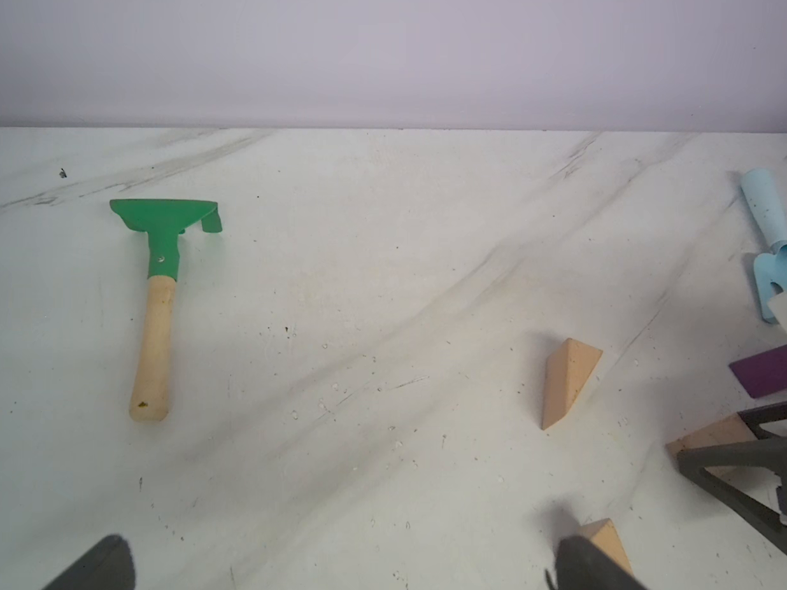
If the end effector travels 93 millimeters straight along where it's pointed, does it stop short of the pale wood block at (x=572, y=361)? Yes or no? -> Yes
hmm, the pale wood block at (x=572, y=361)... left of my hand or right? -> Right
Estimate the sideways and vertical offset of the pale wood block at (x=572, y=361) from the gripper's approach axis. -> Right: 155 millimeters / down: 71 millimeters
